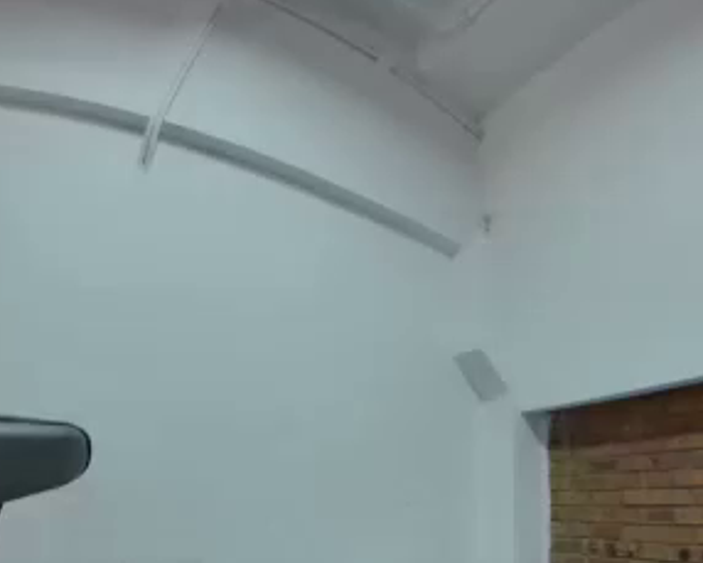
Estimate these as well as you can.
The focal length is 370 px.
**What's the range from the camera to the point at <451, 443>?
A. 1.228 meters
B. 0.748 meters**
A

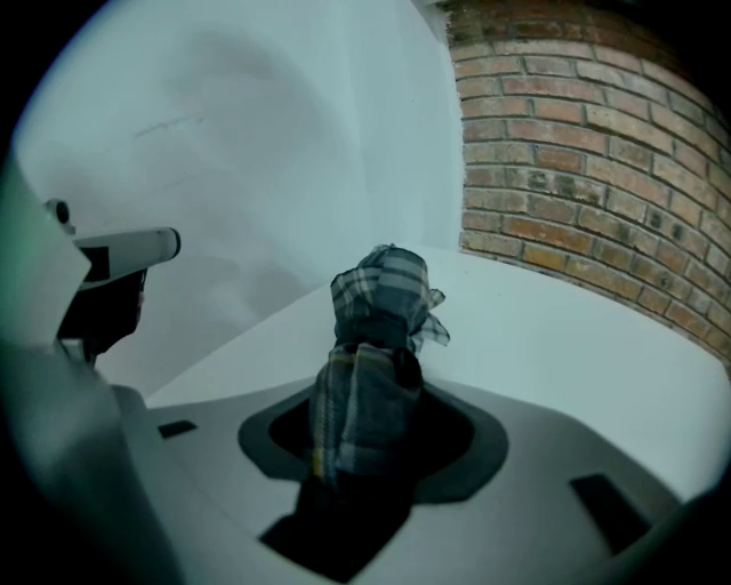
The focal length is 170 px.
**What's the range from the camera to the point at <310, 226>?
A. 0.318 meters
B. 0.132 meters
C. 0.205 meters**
A

